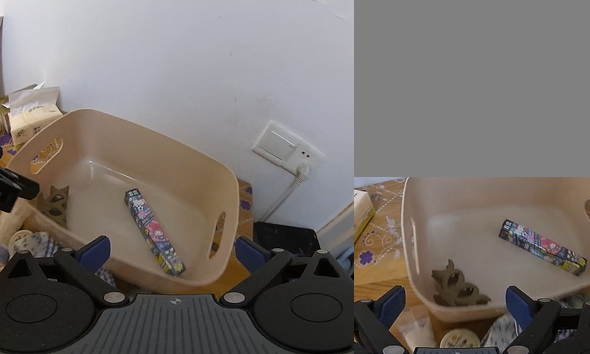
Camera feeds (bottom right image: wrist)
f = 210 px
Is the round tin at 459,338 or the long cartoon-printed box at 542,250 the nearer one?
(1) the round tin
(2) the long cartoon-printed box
(1) the round tin

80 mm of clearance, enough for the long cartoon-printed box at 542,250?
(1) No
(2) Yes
(2) Yes

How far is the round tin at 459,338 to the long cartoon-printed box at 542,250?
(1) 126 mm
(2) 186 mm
(2) 186 mm

